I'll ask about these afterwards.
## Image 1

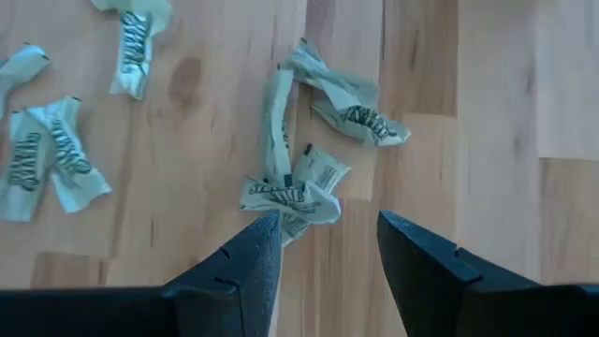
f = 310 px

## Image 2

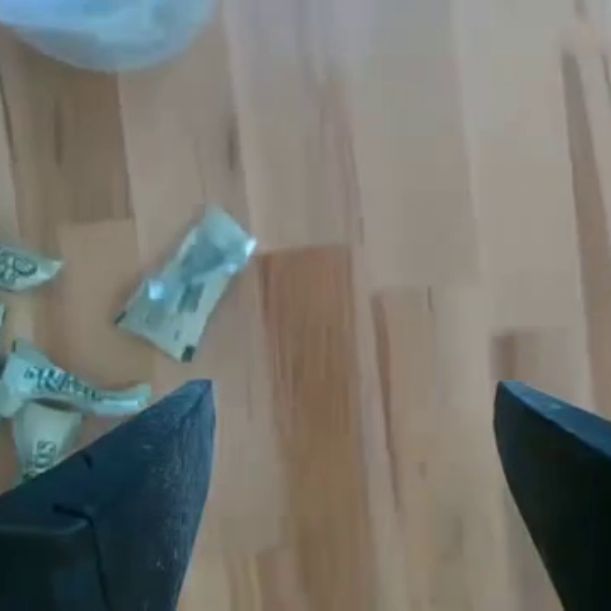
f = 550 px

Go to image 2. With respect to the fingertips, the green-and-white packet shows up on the left side of the frame.
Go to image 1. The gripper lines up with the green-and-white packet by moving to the left.
